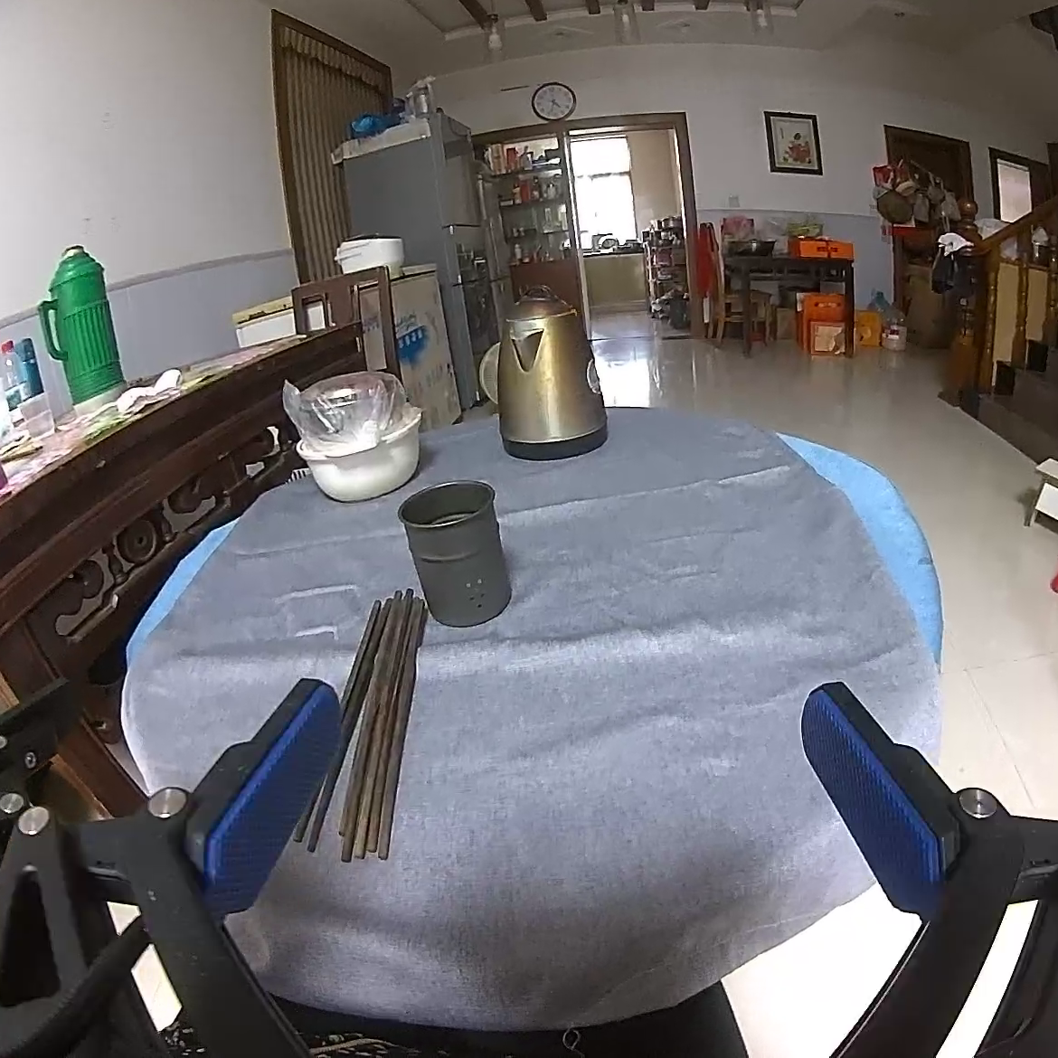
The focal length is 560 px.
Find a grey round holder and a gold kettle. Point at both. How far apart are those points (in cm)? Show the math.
Grey round holder: pixel (459, 574), depth ~ 43.6 cm
Gold kettle: pixel (550, 399), depth ~ 73.4 cm
Offset across the image ~ 21.5 cm
Depth offset = 73.4 - 43.6 = 29.8 cm
Straight-line distance = sqrt(offset across the image**2 + depth offset**2) = sqrt(21.5**2 + 29.8**2) = 36.7 cm
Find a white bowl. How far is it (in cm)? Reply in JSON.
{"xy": [374, 472], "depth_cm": 69.9}
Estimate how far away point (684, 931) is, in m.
0.22
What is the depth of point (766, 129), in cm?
357.4
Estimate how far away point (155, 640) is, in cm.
46.1
